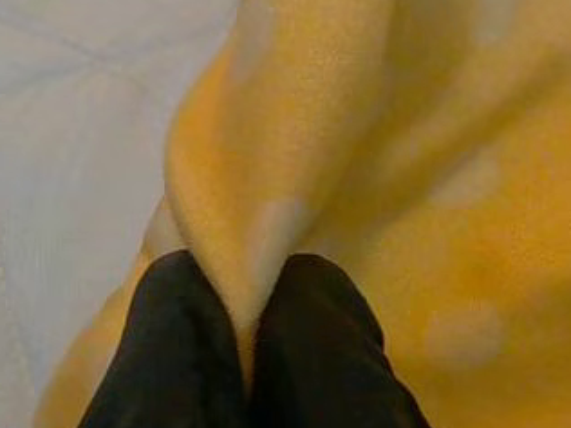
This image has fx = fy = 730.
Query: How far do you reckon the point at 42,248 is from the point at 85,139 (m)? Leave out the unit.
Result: 0.030
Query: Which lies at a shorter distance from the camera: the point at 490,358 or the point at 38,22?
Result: point at 490,358
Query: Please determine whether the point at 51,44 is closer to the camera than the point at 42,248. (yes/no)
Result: no
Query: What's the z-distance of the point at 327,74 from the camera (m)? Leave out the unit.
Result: 0.076
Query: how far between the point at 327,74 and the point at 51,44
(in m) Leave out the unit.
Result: 0.131
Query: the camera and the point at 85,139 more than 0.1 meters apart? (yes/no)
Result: yes
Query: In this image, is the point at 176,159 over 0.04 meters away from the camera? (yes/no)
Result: yes
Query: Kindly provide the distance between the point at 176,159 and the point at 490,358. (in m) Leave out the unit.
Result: 0.052
